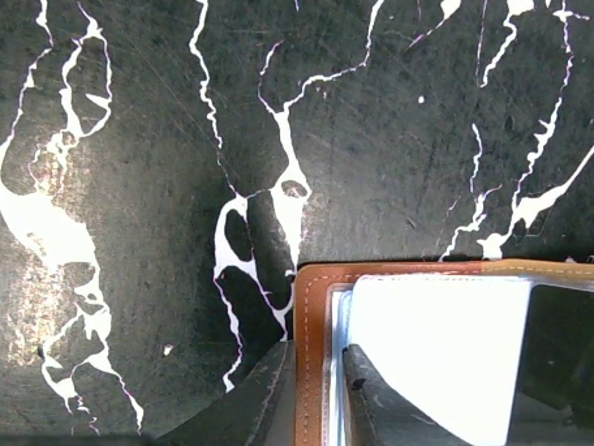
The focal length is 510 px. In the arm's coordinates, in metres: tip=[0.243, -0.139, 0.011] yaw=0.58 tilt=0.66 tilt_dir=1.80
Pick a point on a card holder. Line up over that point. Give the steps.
Card holder: at (311, 305)
Where the gripper would land: (315, 354)
Error right in the image ≈ -0.001 m
Error up in the image ≈ 0.015 m
Image right, in the arm's axes = (cos(yaw), sin(yaw)) = (cos(0.58), sin(0.58)) = (0.836, 0.548)
Image up, in the arm's axes = (-sin(yaw), cos(yaw)) = (-0.548, 0.836)
Move = error right * image right + error up * image up = -0.001 * (0.836, 0.548) + 0.015 * (-0.548, 0.836) = (-0.009, 0.012) m
New position = tip + move = (0.243, -0.139) + (-0.009, 0.012) = (0.234, -0.127) m
Distance to move = sqrt((-0.009)^2 + 0.012^2) = 0.015 m
Lined up before moving (within 0.02 m)? 0.015 < 0.02, so yes
